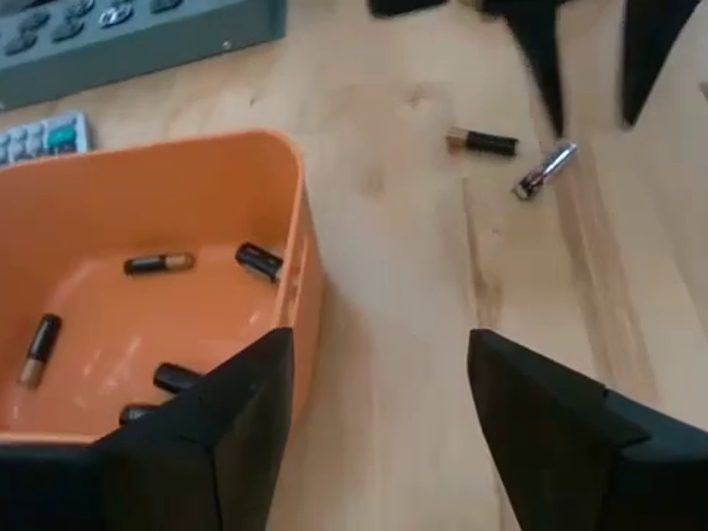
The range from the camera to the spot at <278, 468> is 8.8 centimeters.
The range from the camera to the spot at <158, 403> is 24.5 centimeters.
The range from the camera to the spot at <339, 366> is 23.9 centimeters.
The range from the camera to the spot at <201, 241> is 28.6 centimeters.
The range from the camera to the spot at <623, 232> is 24.6 centimeters.
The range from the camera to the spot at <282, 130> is 35.8 centimeters.
